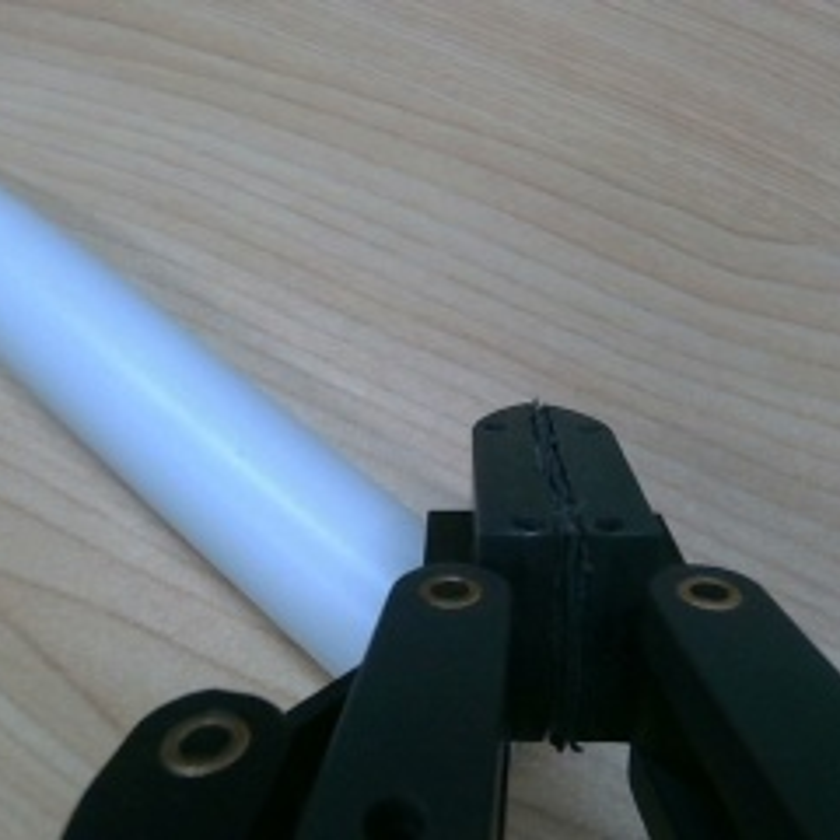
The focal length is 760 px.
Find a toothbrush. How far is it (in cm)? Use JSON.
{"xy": [278, 512], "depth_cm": 10.5}
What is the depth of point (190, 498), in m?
0.121
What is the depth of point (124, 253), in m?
0.154
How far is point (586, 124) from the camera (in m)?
0.169
